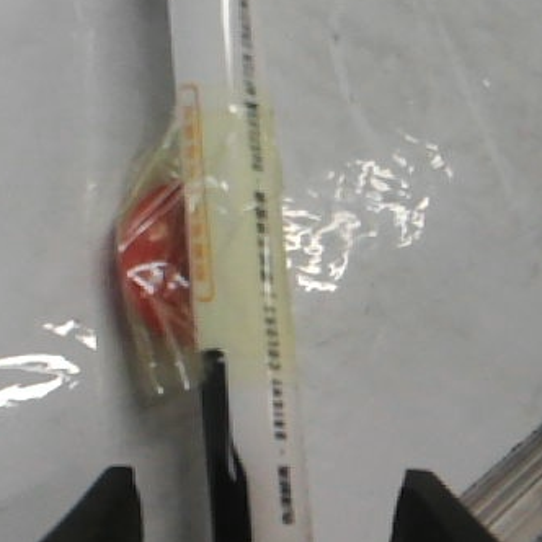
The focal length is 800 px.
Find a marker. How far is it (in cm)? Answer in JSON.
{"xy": [227, 152], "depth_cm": 12.3}
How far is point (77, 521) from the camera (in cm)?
9.3
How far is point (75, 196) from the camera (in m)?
0.135
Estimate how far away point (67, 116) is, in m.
0.137
